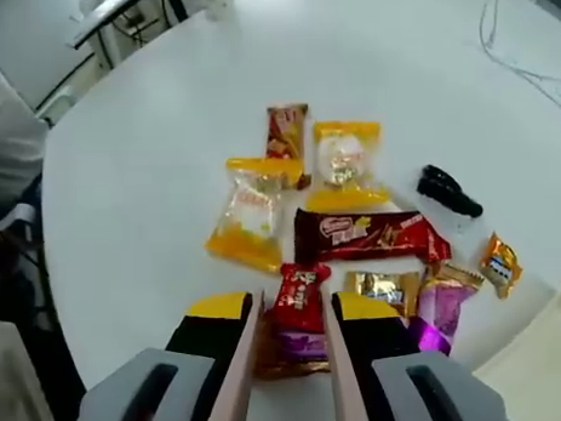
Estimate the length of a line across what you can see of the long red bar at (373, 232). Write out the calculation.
Real size ≈ 2.7 cm
Opposite edges: (373, 212), (373, 259)
Size in pixels = 259 − 212 = 47 px
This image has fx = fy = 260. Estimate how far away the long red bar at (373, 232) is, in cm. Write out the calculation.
Depth = focal length × real size ÷ size in pixels = 260 × 2.7 ÷ 47 = 14.9 cm
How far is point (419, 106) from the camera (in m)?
0.201
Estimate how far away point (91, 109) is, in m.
0.315
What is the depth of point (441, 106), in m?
0.198
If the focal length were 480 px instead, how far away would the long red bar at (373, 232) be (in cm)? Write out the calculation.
Depth = focal length × real size ÷ size in pixels = 480 × 2.7 ÷ 47 = 27.6 cm
